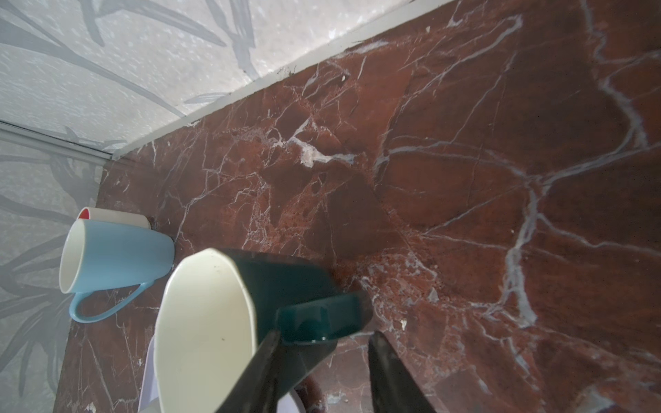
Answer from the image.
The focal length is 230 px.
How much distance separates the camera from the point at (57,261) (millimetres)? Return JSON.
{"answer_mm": 583}
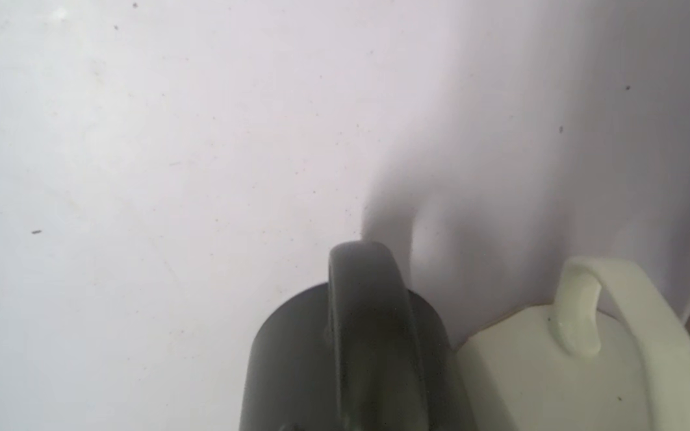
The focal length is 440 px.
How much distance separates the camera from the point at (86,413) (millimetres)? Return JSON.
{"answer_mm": 184}
